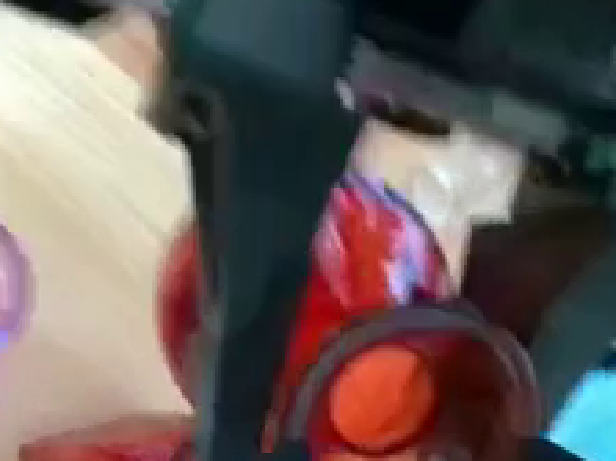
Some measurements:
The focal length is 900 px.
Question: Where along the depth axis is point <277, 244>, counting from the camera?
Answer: It's about 14.5 centimetres away.

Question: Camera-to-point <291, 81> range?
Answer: Its depth is about 13.4 centimetres.

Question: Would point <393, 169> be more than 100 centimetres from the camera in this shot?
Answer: No.

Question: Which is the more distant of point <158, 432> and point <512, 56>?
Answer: Point <158, 432>.

